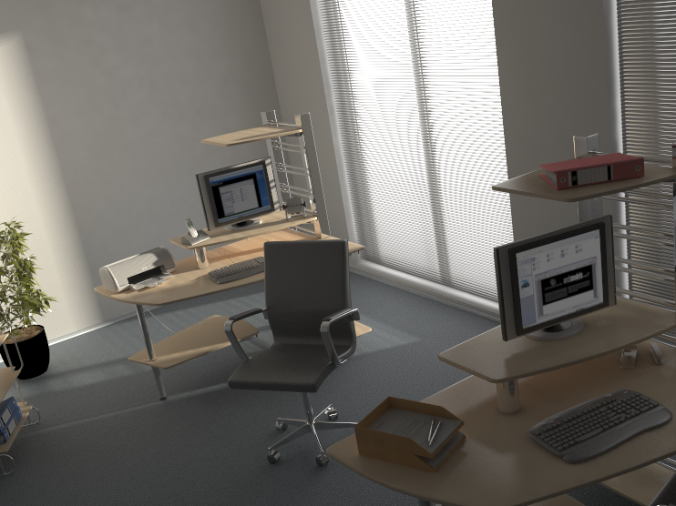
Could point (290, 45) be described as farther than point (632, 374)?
Yes

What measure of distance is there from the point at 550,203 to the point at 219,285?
2027 mm

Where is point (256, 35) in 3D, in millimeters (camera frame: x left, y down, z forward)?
(688, -1847, 6949)

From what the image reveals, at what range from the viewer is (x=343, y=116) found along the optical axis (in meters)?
6.48

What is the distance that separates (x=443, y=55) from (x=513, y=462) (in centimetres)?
347

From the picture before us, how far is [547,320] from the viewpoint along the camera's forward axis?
306 centimetres

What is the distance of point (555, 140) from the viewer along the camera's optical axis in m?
4.56

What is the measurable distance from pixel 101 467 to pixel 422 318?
238 cm

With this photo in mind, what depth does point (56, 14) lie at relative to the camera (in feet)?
19.9

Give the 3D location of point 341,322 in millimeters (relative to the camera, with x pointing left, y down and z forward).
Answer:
(-18, 368, 4257)

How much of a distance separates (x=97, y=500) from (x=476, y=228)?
293cm

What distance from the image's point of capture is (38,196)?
6227 millimetres

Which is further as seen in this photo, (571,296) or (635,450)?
(571,296)

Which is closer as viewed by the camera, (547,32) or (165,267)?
(547,32)

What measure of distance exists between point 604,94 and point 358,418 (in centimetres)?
220

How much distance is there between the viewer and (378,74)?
612 centimetres

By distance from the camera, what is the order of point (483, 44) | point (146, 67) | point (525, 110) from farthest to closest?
point (146, 67)
point (483, 44)
point (525, 110)

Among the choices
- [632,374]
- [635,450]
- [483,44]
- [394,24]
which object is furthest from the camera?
[394,24]

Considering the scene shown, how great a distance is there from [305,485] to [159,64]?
153 inches

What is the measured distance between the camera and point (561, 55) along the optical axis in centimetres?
434

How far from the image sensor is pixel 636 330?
9.95 ft

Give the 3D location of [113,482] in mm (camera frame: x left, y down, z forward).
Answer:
(1194, 1226, 4321)

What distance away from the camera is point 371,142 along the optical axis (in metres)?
6.47
